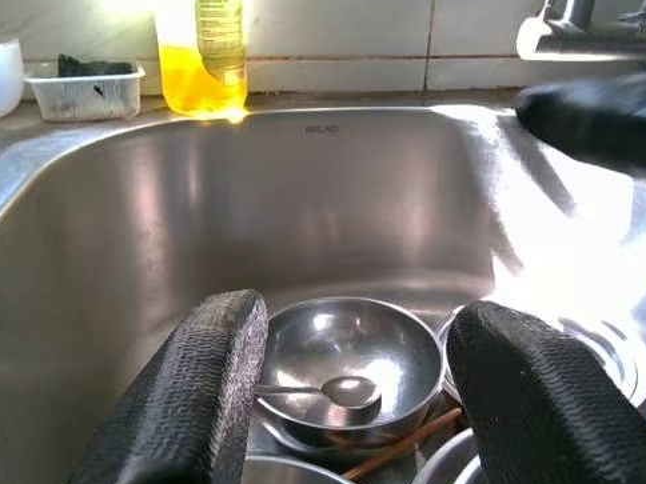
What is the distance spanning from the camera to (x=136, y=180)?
39.7 centimetres

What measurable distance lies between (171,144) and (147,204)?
0.053 metres

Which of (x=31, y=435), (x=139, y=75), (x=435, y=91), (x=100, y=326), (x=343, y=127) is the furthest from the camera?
(x=435, y=91)

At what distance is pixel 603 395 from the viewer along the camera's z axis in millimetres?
65

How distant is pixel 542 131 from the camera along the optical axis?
198mm

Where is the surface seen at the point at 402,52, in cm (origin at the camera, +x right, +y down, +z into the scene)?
(7.5, -17.9, 51.8)

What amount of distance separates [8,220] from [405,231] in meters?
0.349

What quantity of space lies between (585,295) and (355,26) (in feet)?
1.025

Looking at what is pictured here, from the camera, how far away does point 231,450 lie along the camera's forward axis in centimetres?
6.8

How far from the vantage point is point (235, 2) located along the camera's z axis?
0.412m

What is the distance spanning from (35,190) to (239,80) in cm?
20.0

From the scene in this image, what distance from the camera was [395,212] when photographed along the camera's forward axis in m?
0.512

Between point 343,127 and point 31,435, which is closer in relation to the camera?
point 31,435

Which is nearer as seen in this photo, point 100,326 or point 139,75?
point 100,326

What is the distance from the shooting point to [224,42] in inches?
16.46

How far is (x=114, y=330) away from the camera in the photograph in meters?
0.372

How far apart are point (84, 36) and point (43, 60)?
0.040 meters

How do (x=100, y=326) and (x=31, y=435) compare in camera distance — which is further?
(x=100, y=326)

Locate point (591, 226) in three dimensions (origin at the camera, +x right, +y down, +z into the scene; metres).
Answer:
(0.221, -0.013, 0.444)

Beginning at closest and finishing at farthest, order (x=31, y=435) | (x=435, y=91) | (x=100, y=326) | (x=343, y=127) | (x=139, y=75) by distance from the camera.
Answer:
(x=31, y=435) < (x=100, y=326) < (x=139, y=75) < (x=343, y=127) < (x=435, y=91)

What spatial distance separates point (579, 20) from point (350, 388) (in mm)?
338

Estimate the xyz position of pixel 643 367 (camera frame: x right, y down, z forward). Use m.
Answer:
(0.231, 0.091, 0.383)

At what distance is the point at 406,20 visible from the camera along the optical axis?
507 mm
